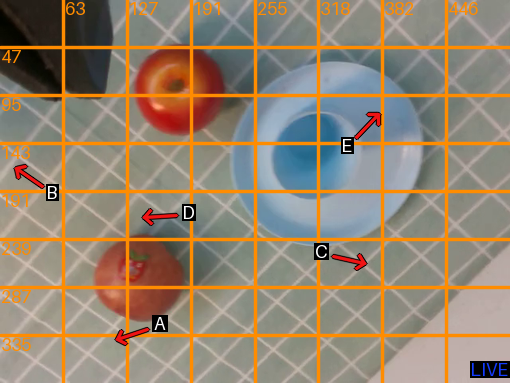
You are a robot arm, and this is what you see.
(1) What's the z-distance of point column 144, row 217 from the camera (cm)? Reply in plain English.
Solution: Its depth is about 51.4 cm.
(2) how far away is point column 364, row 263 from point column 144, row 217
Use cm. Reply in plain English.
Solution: My estimate is 24.4 cm.
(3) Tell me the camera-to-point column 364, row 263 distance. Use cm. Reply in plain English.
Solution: Roughly 53.5 cm.
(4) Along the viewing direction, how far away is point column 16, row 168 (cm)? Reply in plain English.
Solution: Looks like 49.6 cm.
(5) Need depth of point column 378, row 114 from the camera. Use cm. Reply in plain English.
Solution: About 48.1 cm from the camera.
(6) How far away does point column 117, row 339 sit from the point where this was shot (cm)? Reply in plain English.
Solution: Maybe 56.1 cm.
